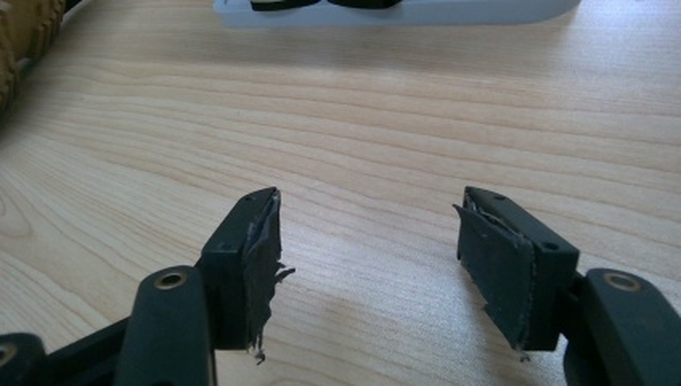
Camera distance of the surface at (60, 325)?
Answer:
Around 0.148 metres.
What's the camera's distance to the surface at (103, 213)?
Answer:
The depth is 0.181 metres.
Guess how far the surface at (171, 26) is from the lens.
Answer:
Depth: 0.293 metres.
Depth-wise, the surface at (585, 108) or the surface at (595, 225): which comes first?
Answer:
The surface at (595, 225), I think.
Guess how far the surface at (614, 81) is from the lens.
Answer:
The camera is 0.134 metres from the surface at (614, 81).
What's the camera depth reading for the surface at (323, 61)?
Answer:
The camera is 0.198 metres from the surface at (323, 61).
